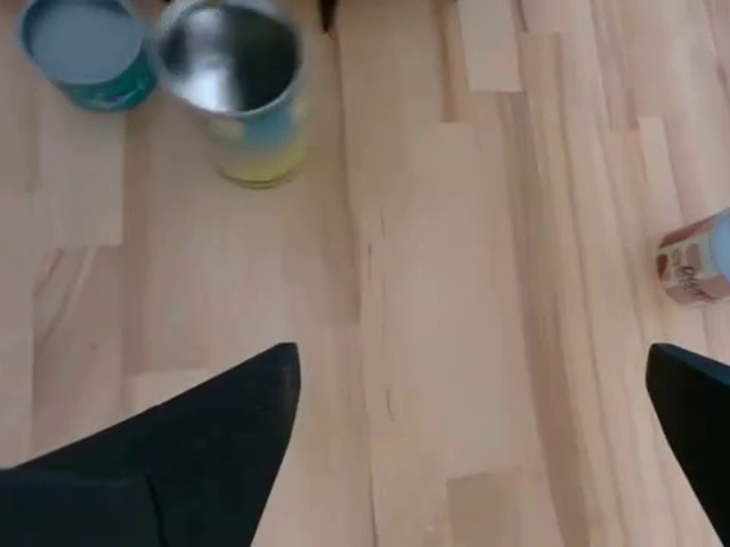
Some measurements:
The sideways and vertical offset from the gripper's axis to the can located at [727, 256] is 18.2 cm to the right and 4.4 cm down.
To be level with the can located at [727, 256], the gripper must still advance 21.1 cm.
